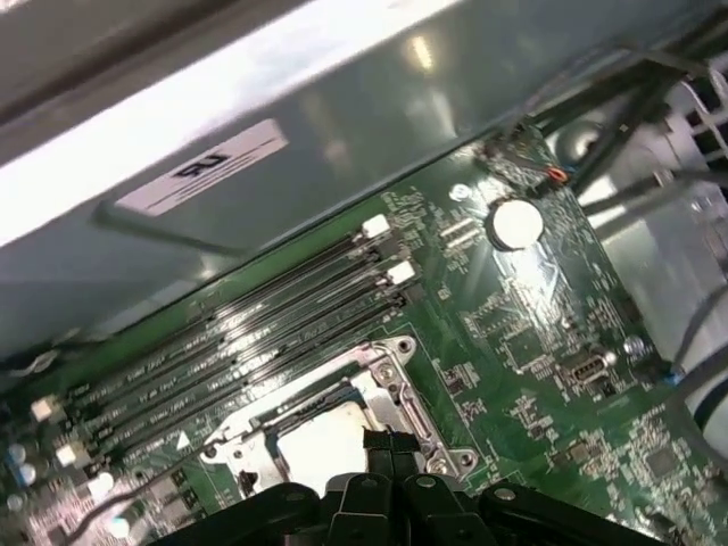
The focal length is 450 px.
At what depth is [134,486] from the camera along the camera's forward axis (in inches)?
7.58

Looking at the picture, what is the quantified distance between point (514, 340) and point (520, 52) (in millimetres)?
122

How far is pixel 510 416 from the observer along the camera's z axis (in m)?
0.196

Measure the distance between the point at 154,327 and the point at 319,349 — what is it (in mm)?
71

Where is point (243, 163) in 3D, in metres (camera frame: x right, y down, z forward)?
(-0.023, -0.023, 0.088)

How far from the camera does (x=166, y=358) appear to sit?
0.191 m

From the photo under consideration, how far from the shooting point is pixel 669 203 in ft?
0.690

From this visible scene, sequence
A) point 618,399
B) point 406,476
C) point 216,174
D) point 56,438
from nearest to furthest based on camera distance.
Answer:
point 216,174, point 406,476, point 56,438, point 618,399

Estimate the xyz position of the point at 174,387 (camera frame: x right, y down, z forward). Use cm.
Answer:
(-8.0, 4.6, 19.1)

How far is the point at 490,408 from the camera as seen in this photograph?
0.641ft

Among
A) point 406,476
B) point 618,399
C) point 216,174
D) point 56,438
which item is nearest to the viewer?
point 216,174

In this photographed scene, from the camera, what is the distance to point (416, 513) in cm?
10.2

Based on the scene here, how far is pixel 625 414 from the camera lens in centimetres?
19.7

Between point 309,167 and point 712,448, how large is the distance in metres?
0.206

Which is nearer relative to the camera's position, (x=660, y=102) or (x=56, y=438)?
(x=56, y=438)

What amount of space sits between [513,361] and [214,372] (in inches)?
5.07

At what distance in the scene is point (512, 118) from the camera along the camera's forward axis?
0.186 m

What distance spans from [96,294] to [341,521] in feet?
0.310

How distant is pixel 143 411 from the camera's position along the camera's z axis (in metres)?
0.191

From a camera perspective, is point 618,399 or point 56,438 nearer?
point 56,438

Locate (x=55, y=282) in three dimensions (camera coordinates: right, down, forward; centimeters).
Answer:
(-6.9, 0.1, 10.0)

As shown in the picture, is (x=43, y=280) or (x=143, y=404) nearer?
(x=43, y=280)

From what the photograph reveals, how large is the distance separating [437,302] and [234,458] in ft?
0.359
